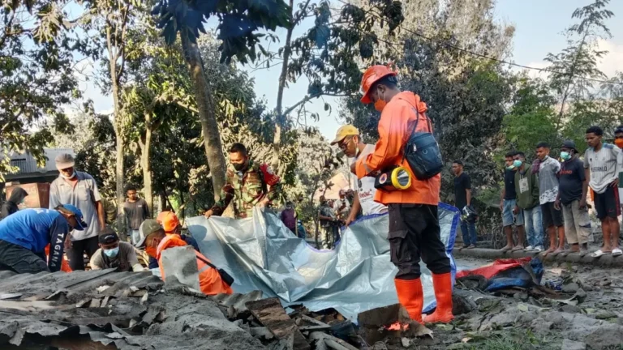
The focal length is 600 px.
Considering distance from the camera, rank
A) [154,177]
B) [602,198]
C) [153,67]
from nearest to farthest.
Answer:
[602,198] → [153,67] → [154,177]

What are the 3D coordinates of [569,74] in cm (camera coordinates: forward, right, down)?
(1323, 567, -220)

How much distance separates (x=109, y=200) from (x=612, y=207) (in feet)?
51.0

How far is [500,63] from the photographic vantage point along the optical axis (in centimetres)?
2047

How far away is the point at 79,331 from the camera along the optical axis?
8.14ft

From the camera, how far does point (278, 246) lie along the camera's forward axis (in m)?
6.28

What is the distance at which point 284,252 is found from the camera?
6.29 meters

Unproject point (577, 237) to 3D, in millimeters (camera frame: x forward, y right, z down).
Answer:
(8289, 3649, 864)

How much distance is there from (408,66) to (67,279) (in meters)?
14.9

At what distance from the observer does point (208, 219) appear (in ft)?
20.7

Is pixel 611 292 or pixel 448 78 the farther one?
pixel 448 78

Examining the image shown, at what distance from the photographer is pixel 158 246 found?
16.5ft

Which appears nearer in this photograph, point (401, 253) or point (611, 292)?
point (401, 253)

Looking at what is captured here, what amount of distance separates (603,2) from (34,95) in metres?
13.5

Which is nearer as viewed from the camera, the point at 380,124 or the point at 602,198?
the point at 380,124

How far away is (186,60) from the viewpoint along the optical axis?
22.7 ft

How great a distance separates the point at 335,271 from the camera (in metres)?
5.74

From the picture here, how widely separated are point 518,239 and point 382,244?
509 cm

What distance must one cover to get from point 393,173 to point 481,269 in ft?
6.74

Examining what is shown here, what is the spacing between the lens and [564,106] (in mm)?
14227

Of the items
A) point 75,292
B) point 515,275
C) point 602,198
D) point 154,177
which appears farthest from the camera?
point 154,177

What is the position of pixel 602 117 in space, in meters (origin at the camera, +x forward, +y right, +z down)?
(12.70, 6.12, -1.20)

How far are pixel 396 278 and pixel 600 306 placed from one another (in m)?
1.77
